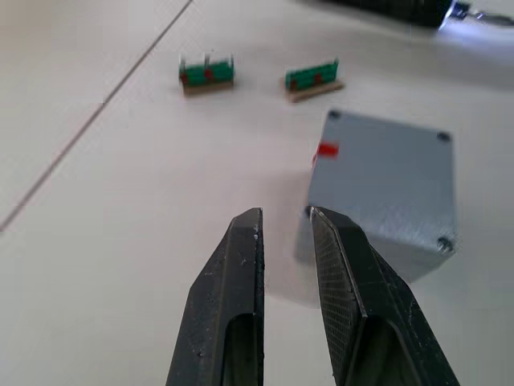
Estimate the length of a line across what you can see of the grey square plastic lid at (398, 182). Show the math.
Actual size: about 7.0 cm
Edges: (315, 164), (453, 195)
Apparent size = sqrt((453 - 315)^2 + (195 - 164)^2) = 141 px
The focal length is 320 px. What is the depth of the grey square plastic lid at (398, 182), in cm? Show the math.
Depth = focal length * actual size / apparent size = 320 * 7.0 / 141 = 15.9 cm
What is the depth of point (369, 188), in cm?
16.3
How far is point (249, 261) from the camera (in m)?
0.07
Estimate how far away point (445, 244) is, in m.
0.14
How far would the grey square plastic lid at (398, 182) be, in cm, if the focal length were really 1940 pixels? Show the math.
Depth = focal length * actual size / apparent size = 1940 * 7.0 / 141 = 96.3 cm
